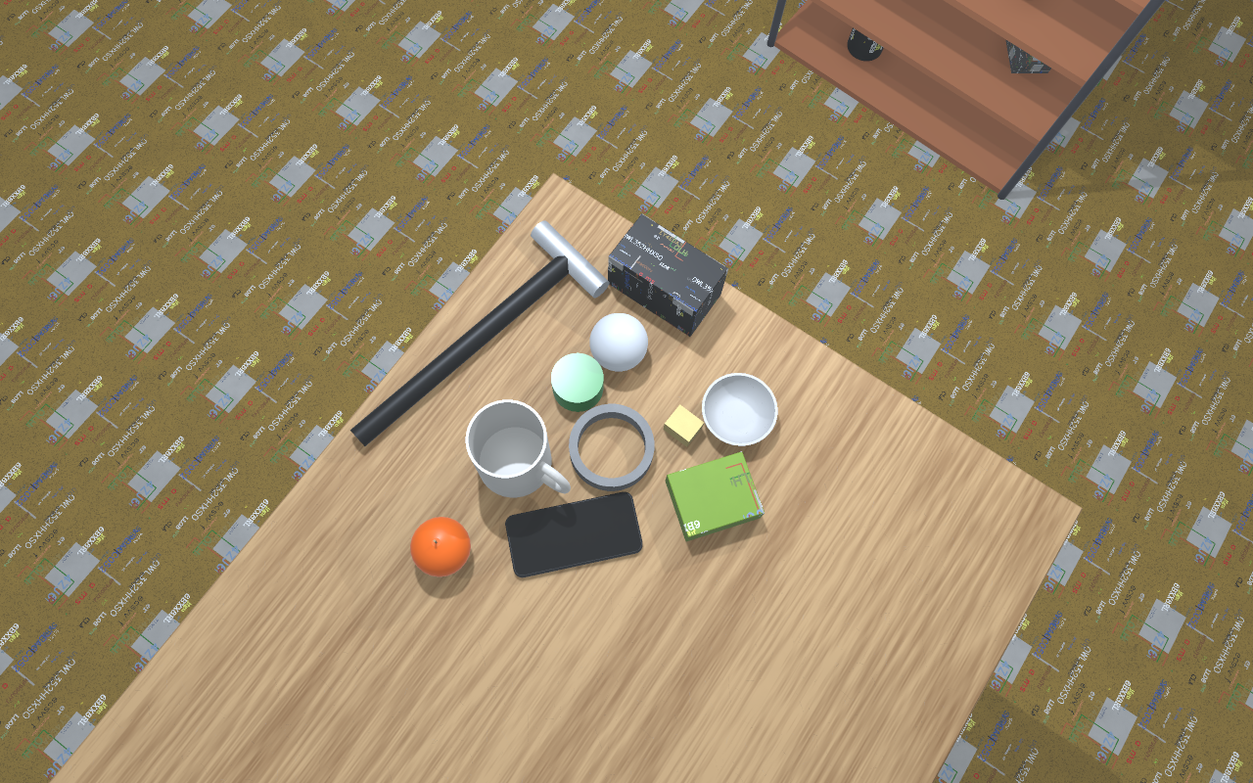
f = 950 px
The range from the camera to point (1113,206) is 2.01m.
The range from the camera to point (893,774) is 0.98m.
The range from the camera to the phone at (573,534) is 1.04m.
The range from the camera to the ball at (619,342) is 1.05m.
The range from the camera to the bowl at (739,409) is 1.09m.
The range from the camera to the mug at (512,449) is 1.07m.
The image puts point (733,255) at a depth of 1.95m.
